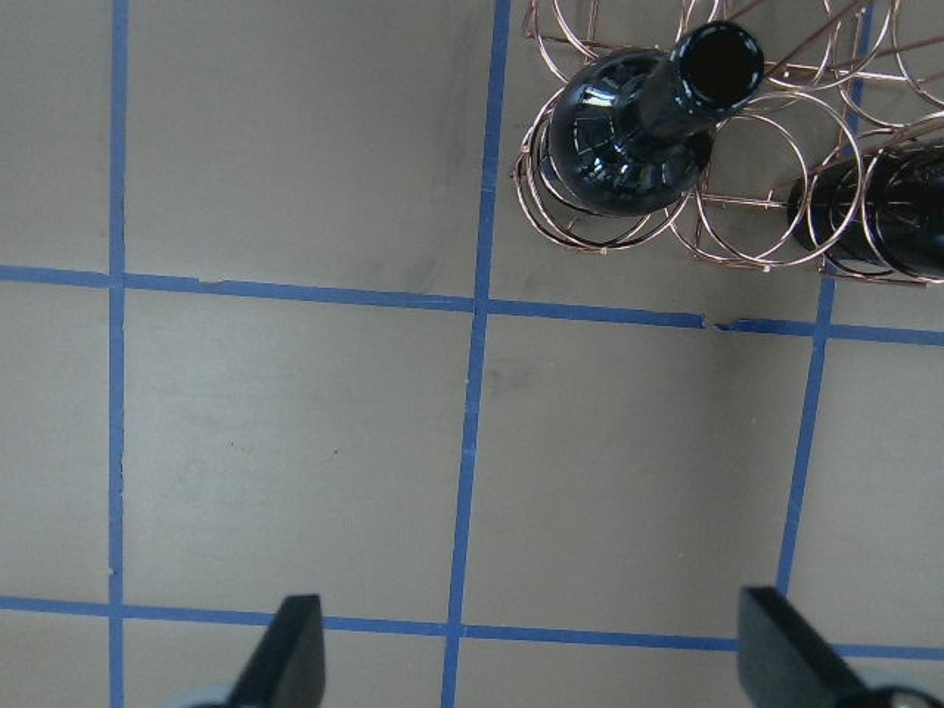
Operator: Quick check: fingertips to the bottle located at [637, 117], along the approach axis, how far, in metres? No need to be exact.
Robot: 0.10
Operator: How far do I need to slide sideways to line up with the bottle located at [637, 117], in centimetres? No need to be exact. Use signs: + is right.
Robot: 5
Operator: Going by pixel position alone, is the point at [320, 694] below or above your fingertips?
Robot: below
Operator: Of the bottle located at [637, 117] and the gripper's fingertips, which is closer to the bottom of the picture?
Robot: the gripper's fingertips
